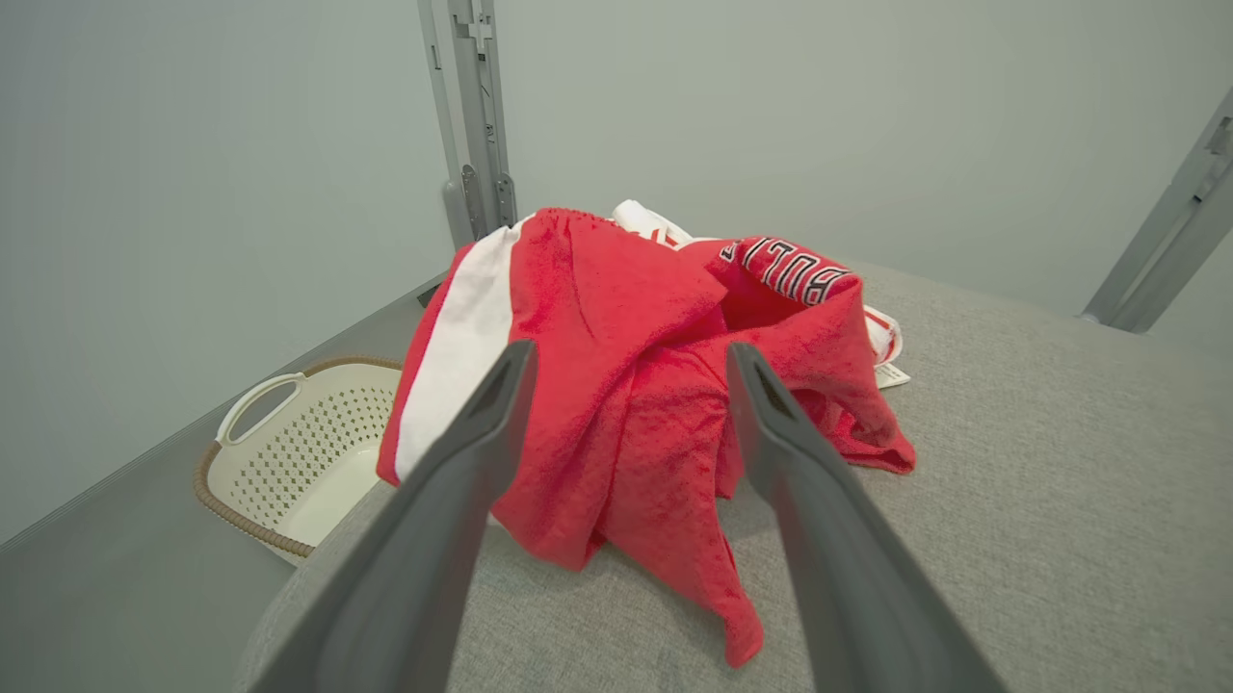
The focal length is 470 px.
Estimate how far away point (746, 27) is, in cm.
61.5
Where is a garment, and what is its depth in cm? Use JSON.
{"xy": [626, 386], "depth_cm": 15.7}
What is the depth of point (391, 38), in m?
0.656
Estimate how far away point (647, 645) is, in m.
0.181
